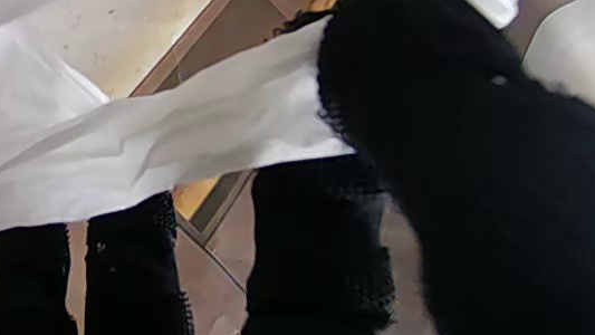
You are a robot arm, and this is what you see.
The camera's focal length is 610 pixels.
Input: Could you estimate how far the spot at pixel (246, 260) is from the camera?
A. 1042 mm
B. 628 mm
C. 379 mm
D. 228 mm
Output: B
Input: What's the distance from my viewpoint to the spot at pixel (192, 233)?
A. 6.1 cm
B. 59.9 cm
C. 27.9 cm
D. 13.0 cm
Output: B
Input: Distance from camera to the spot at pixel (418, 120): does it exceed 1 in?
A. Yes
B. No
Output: A
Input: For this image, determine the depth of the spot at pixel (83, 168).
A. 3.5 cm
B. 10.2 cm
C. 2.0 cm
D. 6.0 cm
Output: B
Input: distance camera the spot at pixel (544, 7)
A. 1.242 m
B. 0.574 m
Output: A
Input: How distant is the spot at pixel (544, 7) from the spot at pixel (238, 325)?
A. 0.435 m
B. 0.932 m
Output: B
